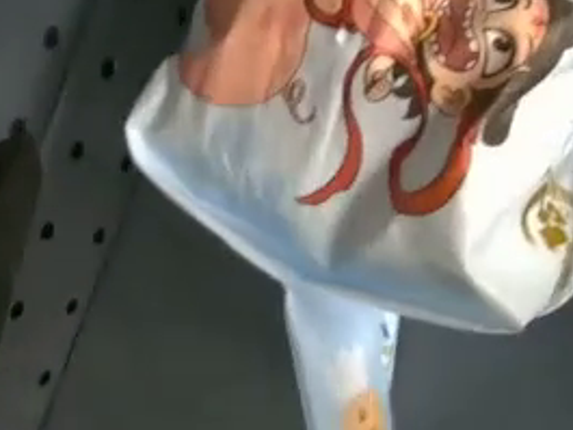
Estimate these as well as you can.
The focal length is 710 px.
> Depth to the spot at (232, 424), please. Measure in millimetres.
228 mm
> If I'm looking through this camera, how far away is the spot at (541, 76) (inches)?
3.9 in
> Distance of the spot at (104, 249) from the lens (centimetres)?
24.3 cm
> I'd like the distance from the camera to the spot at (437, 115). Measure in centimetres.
10.0 cm
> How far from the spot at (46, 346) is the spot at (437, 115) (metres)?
0.179 m
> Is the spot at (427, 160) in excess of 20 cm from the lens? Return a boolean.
False
